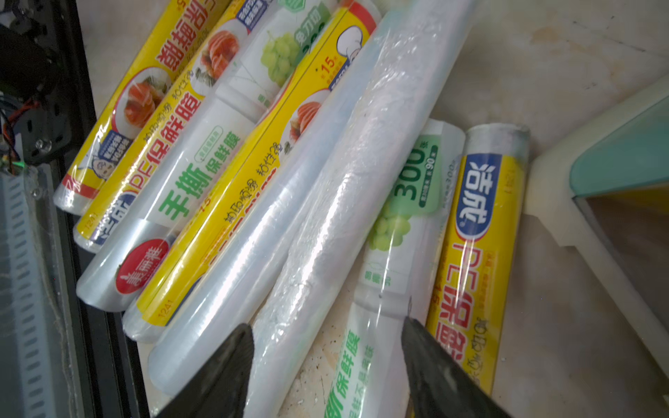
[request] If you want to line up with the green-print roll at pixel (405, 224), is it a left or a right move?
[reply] Right.
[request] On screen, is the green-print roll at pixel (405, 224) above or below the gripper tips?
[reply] In the camera image, the green-print roll at pixel (405, 224) is above the gripper tips.
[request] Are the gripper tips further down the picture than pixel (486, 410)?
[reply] No.
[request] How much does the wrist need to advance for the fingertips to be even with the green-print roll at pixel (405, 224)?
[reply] Looks like 6.4 cm.
